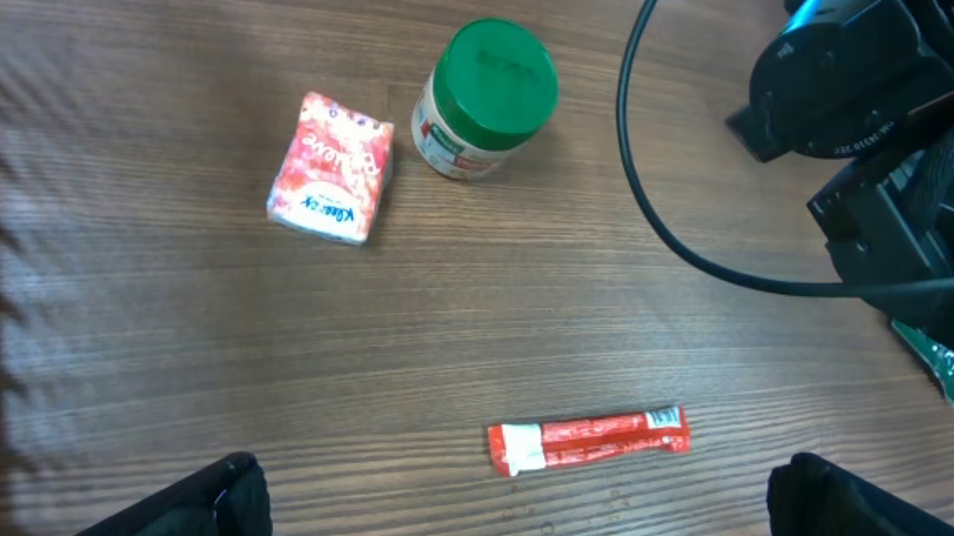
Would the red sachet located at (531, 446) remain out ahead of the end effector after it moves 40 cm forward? No.
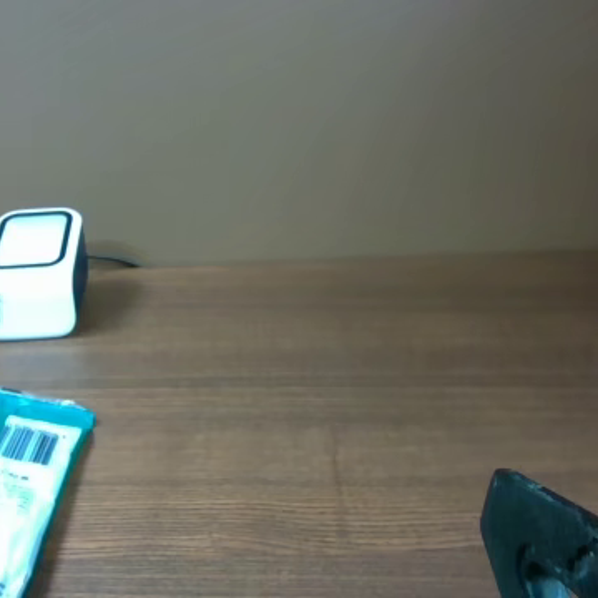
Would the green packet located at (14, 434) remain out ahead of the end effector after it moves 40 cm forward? No.
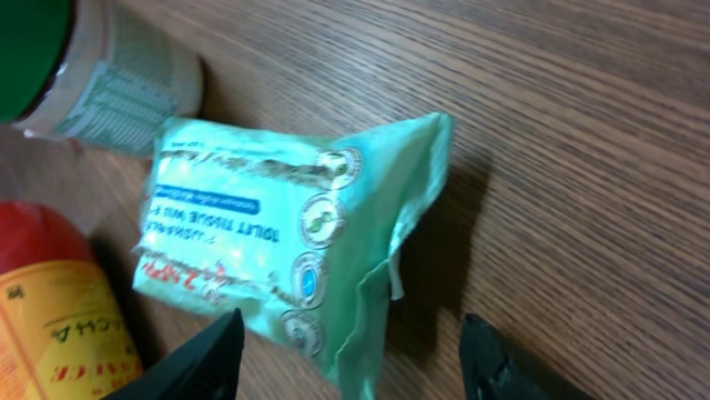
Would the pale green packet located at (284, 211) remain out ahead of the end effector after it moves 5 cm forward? No.
